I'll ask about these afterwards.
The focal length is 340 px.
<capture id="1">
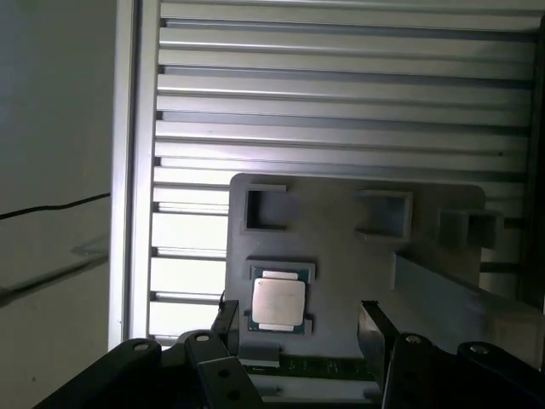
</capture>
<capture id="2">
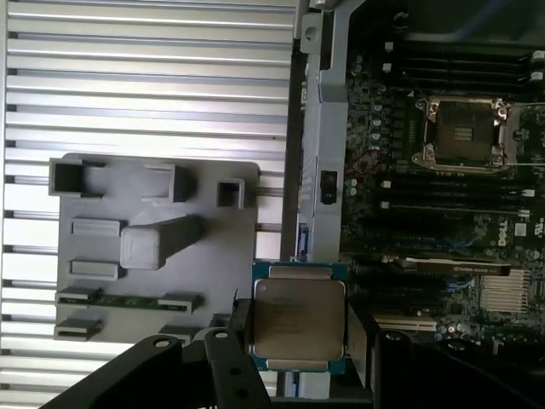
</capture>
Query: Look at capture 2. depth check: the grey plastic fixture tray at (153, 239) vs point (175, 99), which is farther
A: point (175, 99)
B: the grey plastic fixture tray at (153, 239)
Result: A: point (175, 99)
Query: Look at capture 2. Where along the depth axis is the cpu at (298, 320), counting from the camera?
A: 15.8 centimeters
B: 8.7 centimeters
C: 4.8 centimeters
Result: A: 15.8 centimeters
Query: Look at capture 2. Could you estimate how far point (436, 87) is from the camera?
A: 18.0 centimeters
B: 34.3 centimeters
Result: B: 34.3 centimeters
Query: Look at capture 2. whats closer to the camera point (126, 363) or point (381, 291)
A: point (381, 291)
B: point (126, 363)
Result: B: point (126, 363)
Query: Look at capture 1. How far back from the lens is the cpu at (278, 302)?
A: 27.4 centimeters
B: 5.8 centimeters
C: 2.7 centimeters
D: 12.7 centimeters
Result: A: 27.4 centimeters
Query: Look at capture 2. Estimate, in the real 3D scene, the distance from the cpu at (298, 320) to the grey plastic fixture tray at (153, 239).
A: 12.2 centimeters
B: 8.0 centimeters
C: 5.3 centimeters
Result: A: 12.2 centimeters
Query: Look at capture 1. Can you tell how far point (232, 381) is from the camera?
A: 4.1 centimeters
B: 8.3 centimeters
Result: B: 8.3 centimeters
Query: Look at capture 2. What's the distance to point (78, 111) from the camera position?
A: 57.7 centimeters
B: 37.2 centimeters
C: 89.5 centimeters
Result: B: 37.2 centimeters
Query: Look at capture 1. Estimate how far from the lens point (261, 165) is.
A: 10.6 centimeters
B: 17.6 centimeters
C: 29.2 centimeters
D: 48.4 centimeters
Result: C: 29.2 centimeters
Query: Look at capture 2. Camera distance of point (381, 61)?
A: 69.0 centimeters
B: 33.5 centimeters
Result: B: 33.5 centimeters
